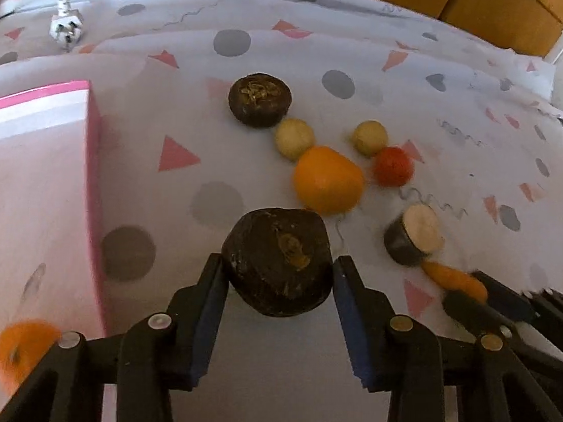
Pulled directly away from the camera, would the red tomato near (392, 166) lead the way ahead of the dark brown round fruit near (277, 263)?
Yes
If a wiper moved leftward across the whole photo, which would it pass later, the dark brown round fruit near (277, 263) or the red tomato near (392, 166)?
The dark brown round fruit
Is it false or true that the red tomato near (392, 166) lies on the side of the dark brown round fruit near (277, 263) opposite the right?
False
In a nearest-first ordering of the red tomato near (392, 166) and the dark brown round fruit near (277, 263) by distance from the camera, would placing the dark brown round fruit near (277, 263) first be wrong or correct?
Correct
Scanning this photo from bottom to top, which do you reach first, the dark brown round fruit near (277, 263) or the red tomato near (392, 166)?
The dark brown round fruit
